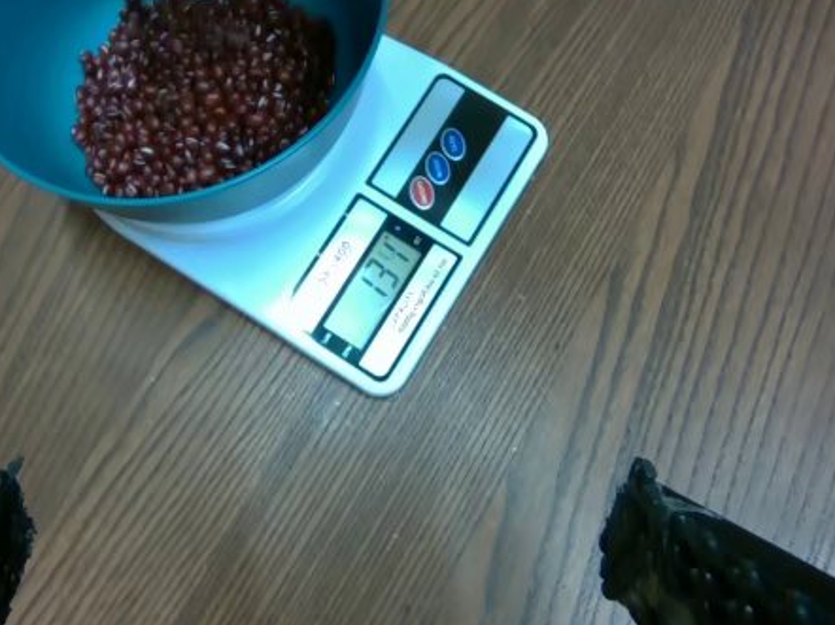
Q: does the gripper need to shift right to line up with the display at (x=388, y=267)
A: yes
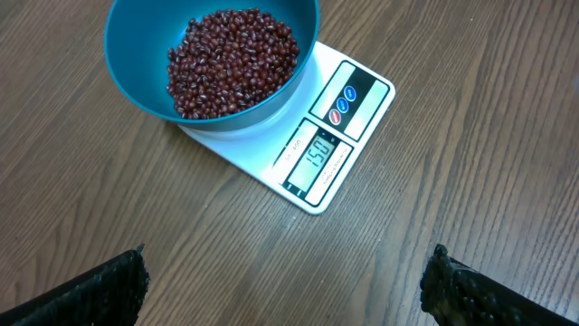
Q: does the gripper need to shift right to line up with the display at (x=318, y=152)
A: yes
